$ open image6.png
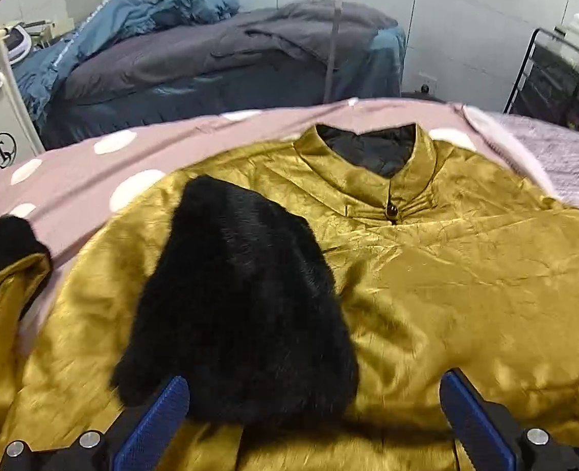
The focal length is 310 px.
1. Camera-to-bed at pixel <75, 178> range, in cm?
Roughly 35.2 cm from the viewpoint.
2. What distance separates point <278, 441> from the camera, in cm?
About 13.6 cm.
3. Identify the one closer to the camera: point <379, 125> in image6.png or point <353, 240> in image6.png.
That would be point <353, 240> in image6.png.
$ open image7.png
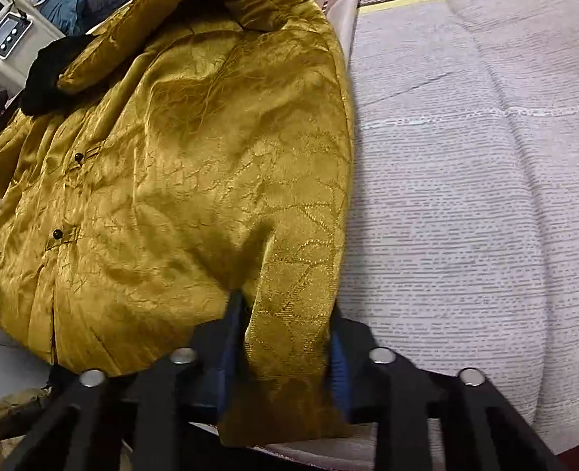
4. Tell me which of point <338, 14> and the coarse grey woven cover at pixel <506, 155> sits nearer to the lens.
The coarse grey woven cover at pixel <506, 155>, by the look of it.
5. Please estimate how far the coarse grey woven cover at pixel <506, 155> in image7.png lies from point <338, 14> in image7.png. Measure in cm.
I get 14.5 cm.
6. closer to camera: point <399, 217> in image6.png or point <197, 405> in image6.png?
Should be point <197, 405> in image6.png.
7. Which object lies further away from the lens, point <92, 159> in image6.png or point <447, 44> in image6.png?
That would be point <447, 44> in image6.png.
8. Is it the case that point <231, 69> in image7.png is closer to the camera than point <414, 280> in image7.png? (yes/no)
No
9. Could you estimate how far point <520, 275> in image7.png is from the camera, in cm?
Approximately 9.0 cm.
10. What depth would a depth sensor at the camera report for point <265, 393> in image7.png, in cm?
It's about 9.5 cm away.
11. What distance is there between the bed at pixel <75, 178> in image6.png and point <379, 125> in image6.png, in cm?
Roughly 41.8 cm.
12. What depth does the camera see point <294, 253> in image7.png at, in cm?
Approximately 10.5 cm.
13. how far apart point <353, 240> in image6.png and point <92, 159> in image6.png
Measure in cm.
Best guess: 39.0 cm.
